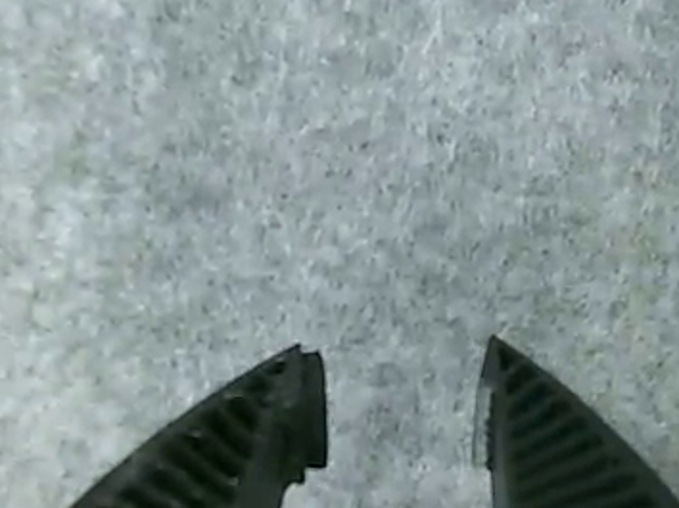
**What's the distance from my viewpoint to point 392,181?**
13.6 cm.

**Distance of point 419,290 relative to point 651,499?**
5.1 cm.

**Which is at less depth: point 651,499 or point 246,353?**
Point 651,499.

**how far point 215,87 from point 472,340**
5.7 cm.

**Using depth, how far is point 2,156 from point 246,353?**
4.6 cm.

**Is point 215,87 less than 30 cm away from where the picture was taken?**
Yes.

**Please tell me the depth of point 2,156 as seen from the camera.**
13.1 cm.

